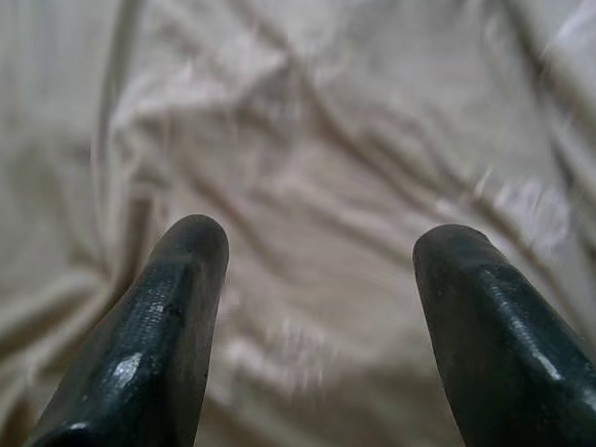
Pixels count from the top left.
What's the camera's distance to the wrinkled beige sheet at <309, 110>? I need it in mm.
368 millimeters.
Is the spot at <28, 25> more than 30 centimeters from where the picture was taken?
Yes.
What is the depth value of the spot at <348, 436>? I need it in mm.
290 millimeters.
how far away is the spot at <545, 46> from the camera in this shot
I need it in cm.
35.6 centimeters.
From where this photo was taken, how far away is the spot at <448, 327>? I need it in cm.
8.5 centimeters.
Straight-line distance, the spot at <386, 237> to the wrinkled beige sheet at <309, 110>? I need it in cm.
13.3 centimeters.
